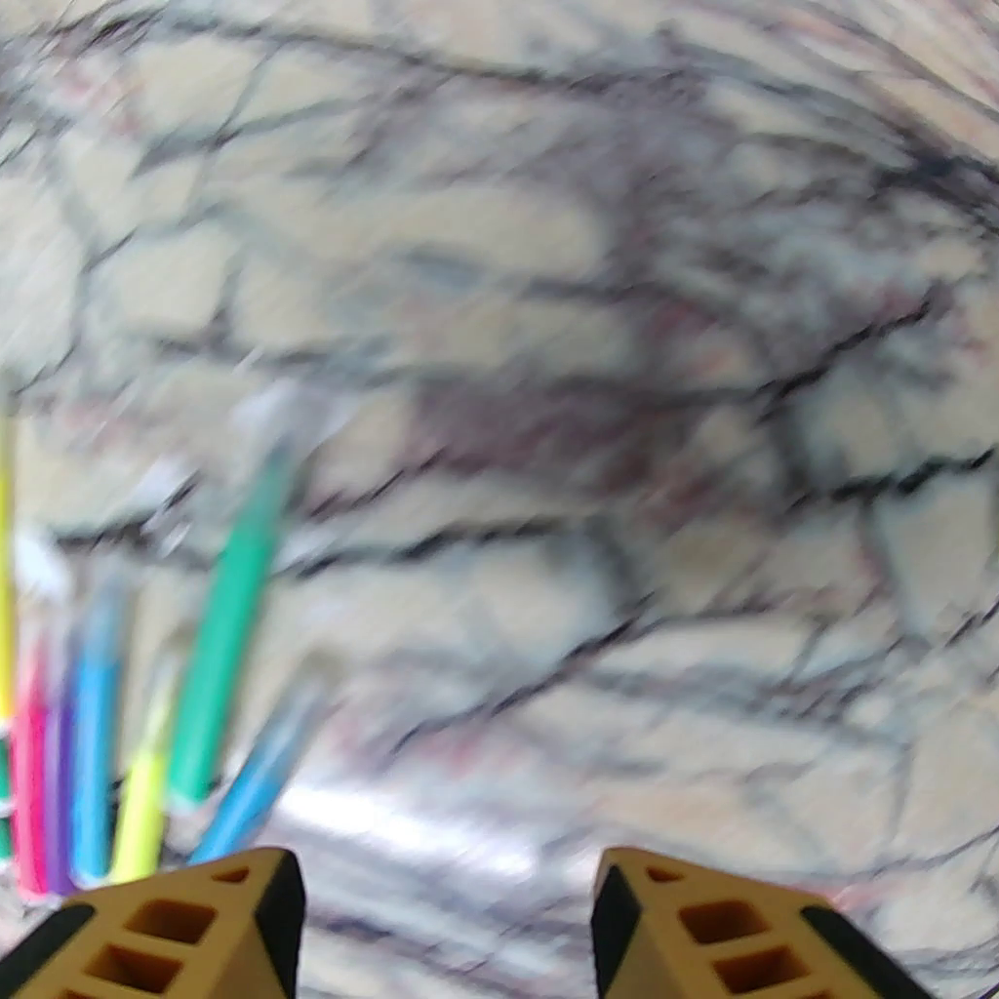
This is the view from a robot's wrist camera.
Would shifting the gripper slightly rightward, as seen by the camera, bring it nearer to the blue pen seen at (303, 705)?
no
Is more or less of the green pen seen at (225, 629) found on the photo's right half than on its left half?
less
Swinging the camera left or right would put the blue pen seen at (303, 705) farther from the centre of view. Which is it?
right
